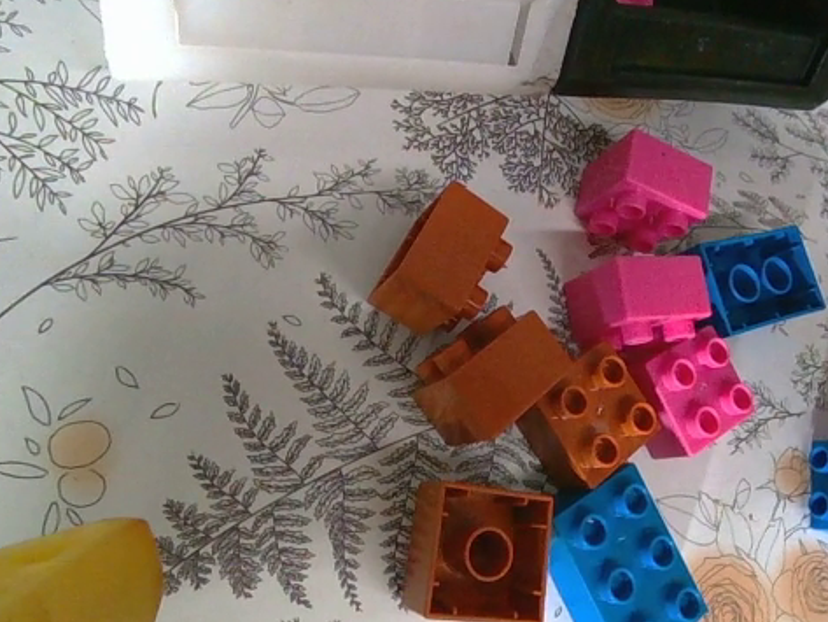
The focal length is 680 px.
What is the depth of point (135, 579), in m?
0.090
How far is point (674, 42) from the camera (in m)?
0.217
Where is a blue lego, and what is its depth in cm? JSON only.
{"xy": [625, 568], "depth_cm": 18.2}
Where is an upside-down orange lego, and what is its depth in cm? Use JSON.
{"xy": [478, 554], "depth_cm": 17.3}
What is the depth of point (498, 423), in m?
0.169
